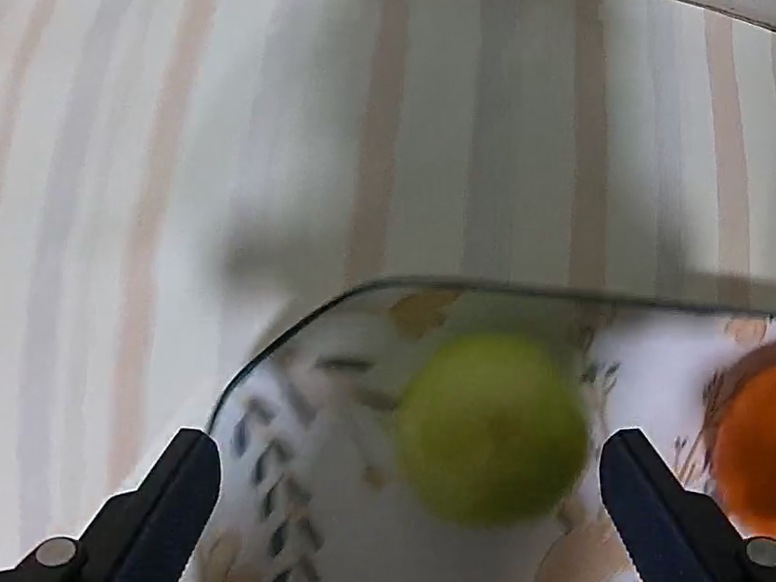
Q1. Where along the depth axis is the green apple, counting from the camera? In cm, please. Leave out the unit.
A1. 12.5

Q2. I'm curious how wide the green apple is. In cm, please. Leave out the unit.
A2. 4.7

